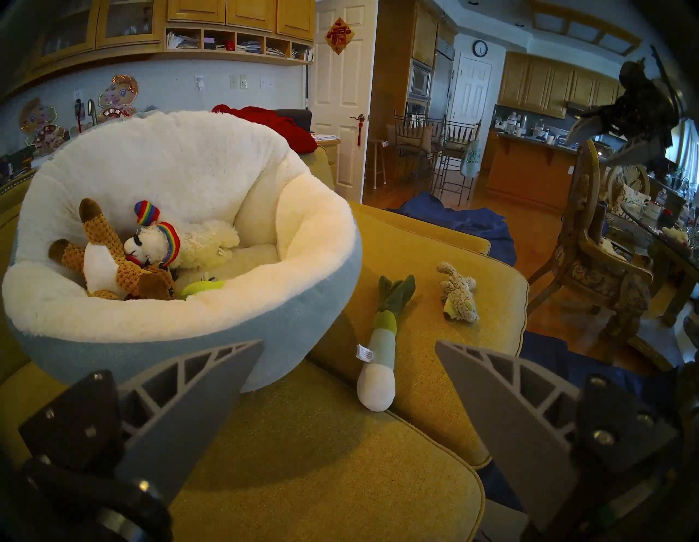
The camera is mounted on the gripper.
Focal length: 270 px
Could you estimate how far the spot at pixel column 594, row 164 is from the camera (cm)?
approximately 94.9 cm
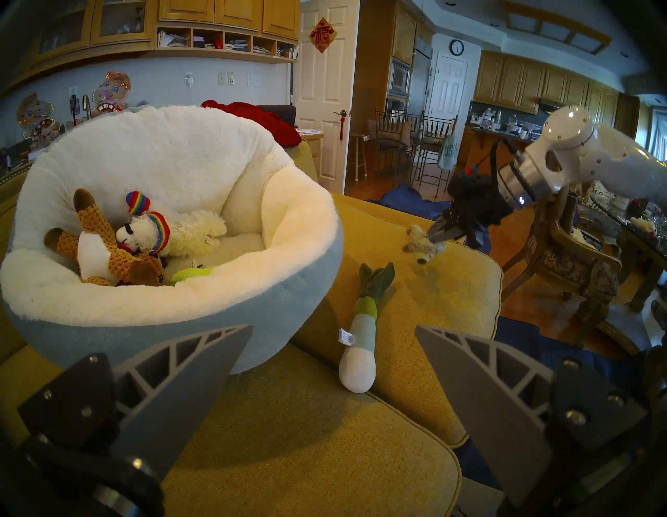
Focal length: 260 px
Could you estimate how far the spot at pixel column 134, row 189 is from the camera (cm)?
approximately 31.9 cm
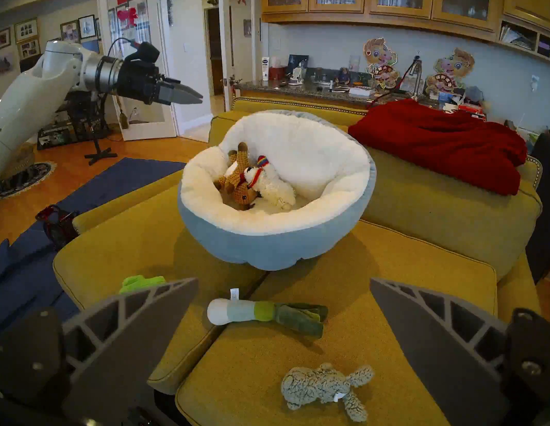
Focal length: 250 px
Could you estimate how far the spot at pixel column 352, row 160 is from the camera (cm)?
approximately 55.2 cm
